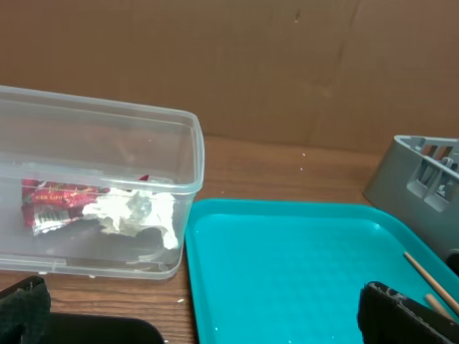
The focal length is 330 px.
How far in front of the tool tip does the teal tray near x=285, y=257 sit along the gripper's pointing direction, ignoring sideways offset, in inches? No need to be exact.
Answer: 9
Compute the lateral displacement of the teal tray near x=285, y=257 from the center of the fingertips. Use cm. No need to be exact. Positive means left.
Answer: -9
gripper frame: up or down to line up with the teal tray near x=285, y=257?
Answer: down
